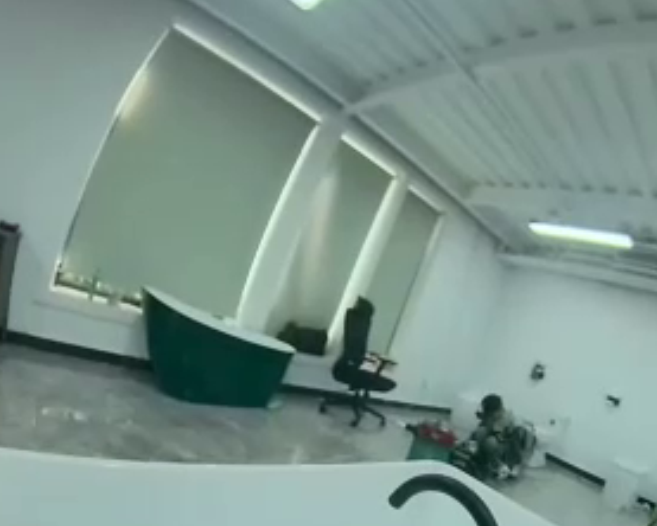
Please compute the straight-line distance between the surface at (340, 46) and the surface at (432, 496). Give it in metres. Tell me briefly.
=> About 3.53 metres.
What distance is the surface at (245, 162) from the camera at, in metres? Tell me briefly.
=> 3.79 metres or so.
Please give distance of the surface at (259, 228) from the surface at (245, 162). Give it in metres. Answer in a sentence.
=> That's roughly 0.65 metres.
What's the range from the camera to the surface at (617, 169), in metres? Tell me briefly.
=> Close to 2.56 metres.
